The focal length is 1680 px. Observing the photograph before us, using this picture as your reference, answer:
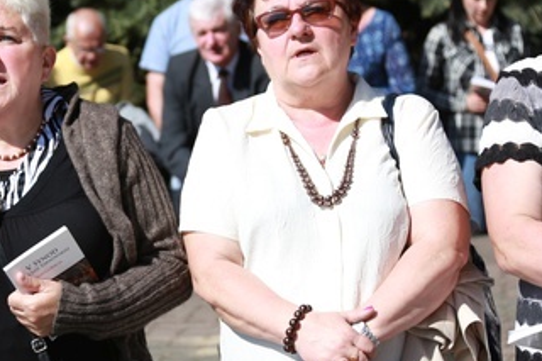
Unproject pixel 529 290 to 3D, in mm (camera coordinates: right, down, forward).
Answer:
(579, 248, 3845)

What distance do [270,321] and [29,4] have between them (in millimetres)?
989

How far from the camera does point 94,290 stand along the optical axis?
3.84m

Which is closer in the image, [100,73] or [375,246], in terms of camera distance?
[375,246]

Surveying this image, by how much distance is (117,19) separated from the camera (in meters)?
14.2

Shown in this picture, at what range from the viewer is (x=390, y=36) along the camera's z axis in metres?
10.8

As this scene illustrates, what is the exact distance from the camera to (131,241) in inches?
155

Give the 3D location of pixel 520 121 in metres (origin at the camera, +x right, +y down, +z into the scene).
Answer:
(0.55, -0.13, 3.77)

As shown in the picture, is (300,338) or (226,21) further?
(226,21)

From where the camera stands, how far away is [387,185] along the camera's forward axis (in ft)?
12.3

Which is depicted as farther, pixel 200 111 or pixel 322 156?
pixel 200 111

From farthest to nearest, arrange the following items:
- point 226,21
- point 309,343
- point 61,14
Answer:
1. point 61,14
2. point 226,21
3. point 309,343

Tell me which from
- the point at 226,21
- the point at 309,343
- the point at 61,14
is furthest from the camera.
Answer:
the point at 61,14

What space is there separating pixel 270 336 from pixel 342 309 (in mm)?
178

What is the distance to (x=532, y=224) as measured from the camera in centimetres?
368

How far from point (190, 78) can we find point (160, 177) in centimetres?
525

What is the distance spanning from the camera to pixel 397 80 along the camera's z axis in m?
10.8

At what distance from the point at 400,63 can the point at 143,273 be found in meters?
7.11

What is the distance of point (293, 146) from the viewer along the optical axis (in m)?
3.78

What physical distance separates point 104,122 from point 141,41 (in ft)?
34.6

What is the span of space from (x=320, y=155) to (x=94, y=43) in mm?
6372

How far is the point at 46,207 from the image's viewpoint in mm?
3911

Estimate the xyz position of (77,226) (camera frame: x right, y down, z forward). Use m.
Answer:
(-0.45, 0.11, 3.90)
